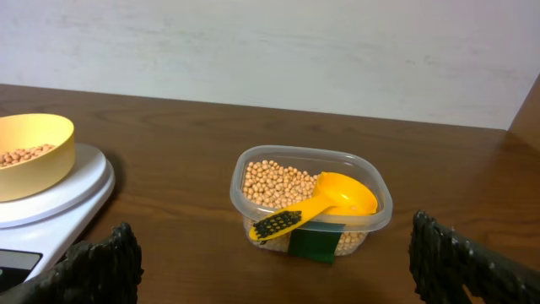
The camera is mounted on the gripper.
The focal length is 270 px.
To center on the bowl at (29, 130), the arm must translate left.
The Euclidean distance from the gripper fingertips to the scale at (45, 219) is 29 cm.
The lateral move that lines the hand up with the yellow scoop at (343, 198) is 8 cm right.
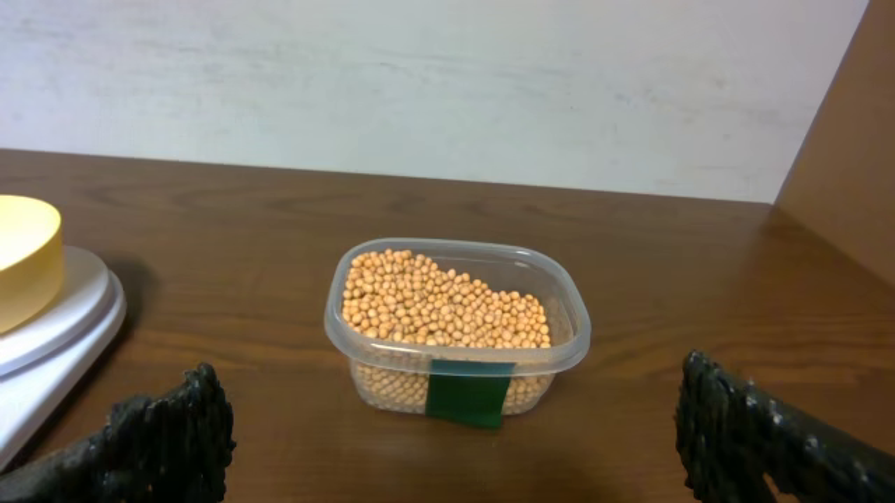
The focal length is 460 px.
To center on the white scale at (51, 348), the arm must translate left.
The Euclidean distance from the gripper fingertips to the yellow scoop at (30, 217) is 35 cm.
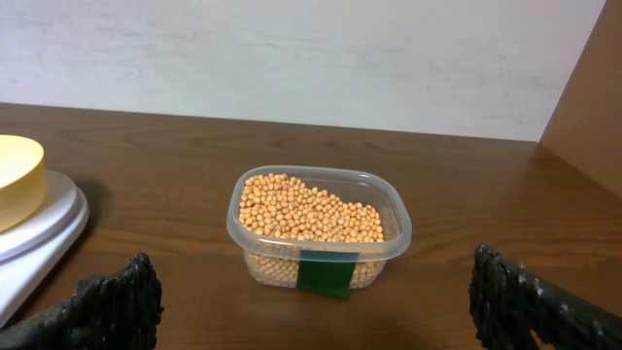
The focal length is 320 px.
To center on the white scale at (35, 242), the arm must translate left.
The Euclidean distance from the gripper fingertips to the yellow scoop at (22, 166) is 32 cm.
